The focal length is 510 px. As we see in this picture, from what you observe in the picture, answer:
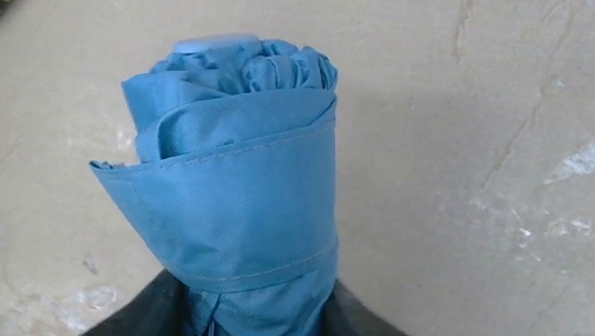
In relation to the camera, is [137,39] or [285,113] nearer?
[285,113]

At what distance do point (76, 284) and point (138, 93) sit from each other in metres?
0.19

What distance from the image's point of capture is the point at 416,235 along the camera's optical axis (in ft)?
0.78

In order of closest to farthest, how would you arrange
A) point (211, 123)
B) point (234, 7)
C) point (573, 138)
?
point (211, 123), point (573, 138), point (234, 7)

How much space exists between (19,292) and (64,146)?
0.09 metres

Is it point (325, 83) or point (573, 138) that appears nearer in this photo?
point (325, 83)

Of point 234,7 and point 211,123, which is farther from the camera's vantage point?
point 234,7

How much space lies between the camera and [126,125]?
26.3 centimetres

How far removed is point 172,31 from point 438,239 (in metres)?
0.16

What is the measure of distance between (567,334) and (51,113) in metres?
0.27

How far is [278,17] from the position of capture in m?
0.25

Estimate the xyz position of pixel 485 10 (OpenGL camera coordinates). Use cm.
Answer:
(8.0, 6.7, -23.2)

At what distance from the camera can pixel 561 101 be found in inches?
8.93

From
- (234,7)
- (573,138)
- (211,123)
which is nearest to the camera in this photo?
(211,123)

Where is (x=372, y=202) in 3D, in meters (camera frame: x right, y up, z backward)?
(0.034, -0.016, -0.241)

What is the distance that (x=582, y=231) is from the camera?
0.23 m

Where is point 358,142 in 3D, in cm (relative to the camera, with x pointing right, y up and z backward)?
(2.7, 1.2, -24.2)

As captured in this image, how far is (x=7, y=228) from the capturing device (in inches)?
10.92

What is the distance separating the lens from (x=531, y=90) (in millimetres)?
229

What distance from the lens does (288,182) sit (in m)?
0.12

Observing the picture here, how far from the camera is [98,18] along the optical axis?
0.27 meters

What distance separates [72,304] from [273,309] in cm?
19.9

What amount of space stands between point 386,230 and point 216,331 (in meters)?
0.14
